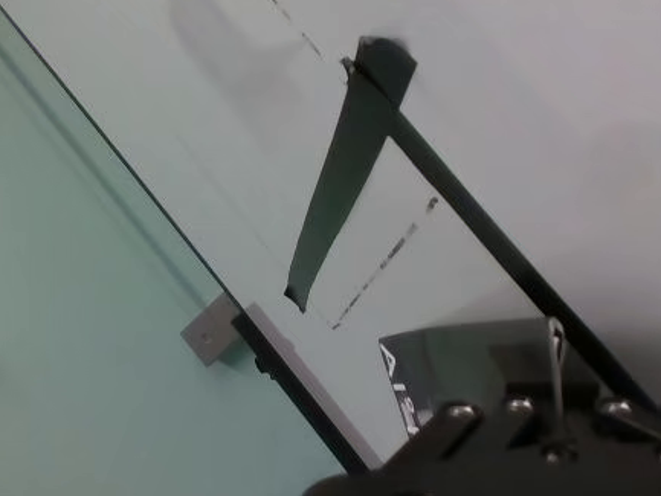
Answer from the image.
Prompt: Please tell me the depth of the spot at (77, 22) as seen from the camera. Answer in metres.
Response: 0.552 m

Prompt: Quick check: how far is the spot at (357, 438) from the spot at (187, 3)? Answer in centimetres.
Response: 57.8 cm

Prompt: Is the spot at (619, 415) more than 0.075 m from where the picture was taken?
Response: yes

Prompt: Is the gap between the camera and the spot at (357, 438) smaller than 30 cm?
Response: no

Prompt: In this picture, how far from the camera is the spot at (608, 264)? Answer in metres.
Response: 0.181 m

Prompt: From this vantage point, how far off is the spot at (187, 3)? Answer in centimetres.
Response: 31.0 cm

